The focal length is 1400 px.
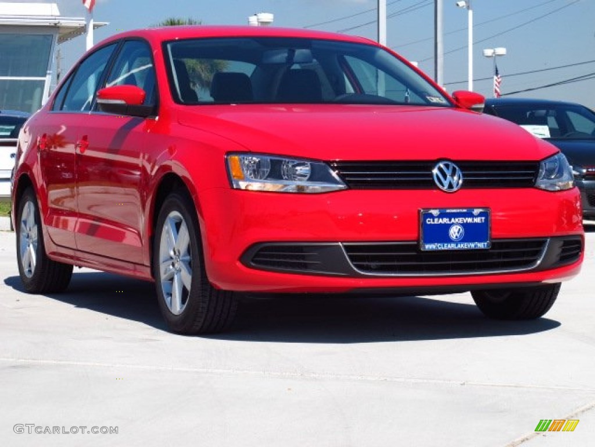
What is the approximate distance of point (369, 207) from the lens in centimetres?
643

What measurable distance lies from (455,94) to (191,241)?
2.22m

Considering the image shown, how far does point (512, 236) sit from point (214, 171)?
1461mm

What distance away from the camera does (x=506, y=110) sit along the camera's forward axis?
54.0 ft

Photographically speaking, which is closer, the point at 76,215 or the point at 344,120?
the point at 344,120

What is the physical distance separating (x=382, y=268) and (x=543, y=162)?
104cm

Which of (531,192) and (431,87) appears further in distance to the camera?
(431,87)

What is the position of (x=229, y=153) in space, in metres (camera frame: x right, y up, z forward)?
(-0.32, 0.33, 6.58)

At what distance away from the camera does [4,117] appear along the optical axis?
74.0 feet

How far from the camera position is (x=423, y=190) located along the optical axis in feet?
21.5

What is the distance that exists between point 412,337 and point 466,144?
0.99 metres

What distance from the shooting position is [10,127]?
2255 centimetres

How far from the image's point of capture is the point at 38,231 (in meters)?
9.23

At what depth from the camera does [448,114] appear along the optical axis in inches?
293

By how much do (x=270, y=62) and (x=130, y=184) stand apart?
3.52 feet

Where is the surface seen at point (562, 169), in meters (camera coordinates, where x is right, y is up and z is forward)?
(1.34, 0.27, 7.13)

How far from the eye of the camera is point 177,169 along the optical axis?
22.6 feet

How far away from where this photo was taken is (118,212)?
7770mm

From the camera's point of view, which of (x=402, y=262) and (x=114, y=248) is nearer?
(x=402, y=262)

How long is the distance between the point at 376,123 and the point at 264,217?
853 mm

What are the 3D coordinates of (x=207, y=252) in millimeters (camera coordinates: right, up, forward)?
(-426, -136, 6656)
